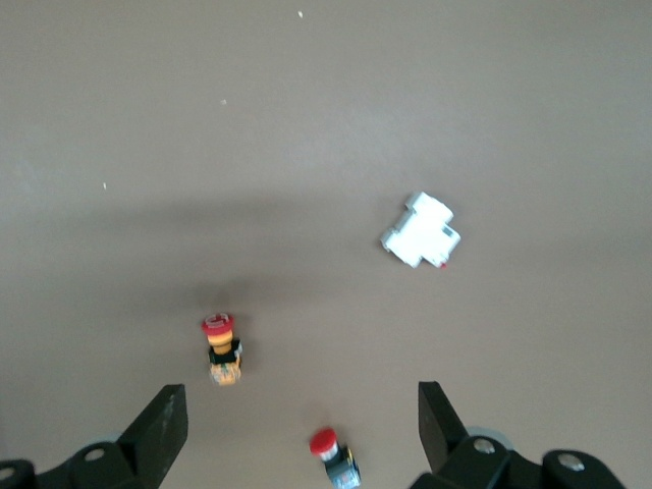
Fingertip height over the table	12.6 inches
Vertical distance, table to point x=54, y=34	0.0 inches
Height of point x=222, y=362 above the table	1.0 inches
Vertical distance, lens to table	18.5 inches
